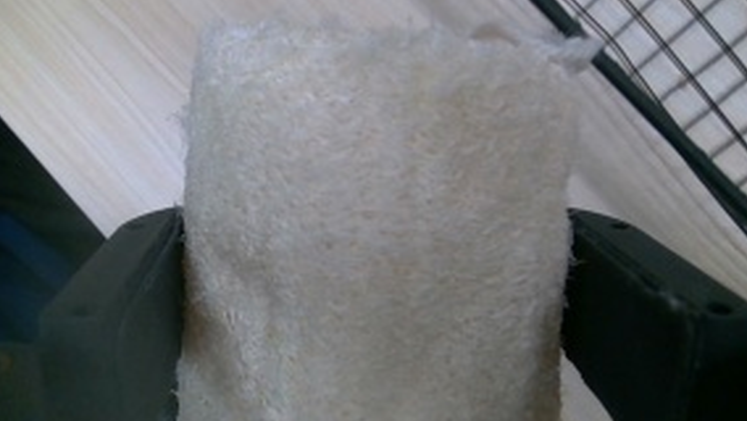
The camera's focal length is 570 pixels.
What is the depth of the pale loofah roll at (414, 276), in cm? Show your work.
Physical size: about 5.6 cm
Opposite edges: (188, 269), (564, 282)
Size in the image = sqrt((564 - 188)^2 + (282 - 269)^2) = 376 px
Distance from the camera = focal length * physical size / size in the image = 570 * 5.6 / 376 = 8.5 cm
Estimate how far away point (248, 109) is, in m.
0.078
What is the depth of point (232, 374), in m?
0.085
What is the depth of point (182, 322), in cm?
9.2
